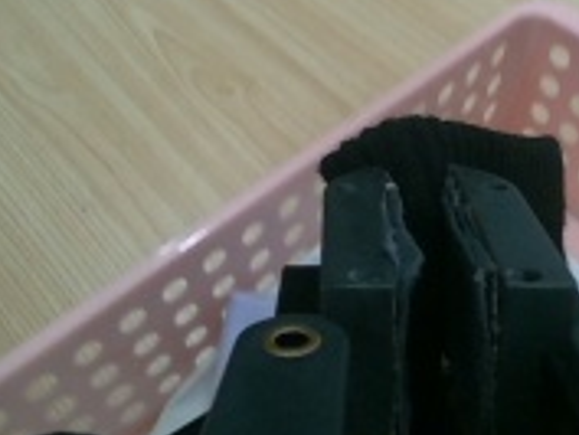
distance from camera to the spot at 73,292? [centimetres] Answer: 30 centimetres
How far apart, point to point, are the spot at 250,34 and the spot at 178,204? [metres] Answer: 0.11 metres
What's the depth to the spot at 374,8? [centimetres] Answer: 39 centimetres
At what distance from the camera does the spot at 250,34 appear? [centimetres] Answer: 38 centimetres
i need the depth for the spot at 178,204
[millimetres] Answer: 324 millimetres
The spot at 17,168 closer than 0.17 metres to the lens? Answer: no
